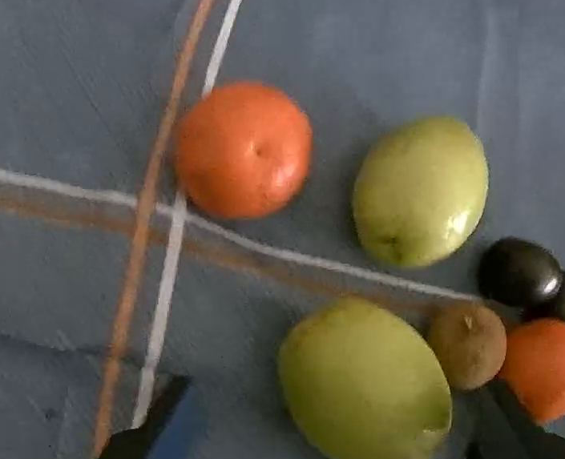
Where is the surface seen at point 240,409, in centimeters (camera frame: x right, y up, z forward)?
(-1.2, -4.9, 12.8)

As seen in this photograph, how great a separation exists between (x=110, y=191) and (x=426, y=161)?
8.7 cm

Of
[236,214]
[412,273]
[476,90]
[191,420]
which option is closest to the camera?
[191,420]

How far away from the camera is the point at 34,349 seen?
11.5 centimetres

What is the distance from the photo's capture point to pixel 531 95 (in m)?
0.19

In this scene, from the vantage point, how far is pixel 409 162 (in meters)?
0.13

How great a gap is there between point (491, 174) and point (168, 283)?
0.403 feet

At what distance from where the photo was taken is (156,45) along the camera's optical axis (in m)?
0.15

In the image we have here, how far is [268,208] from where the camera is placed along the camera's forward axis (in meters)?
0.13

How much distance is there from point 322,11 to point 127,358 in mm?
134

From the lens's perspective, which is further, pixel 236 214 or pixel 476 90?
pixel 476 90

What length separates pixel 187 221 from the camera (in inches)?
5.35

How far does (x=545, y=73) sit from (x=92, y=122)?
0.19m

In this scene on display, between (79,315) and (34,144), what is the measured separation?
5.0 cm

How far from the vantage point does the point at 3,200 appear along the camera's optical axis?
0.399ft

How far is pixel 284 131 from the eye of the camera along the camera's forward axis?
123mm

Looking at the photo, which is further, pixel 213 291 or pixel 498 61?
pixel 498 61

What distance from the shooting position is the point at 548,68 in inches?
7.80

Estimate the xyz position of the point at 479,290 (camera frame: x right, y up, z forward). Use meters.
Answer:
(0.068, -0.021, 0.160)

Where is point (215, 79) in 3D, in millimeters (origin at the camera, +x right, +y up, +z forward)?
(-22, 47, 149)

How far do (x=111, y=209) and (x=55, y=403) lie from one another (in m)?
0.05

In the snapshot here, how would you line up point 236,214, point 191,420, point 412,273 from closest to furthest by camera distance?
1. point 191,420
2. point 236,214
3. point 412,273
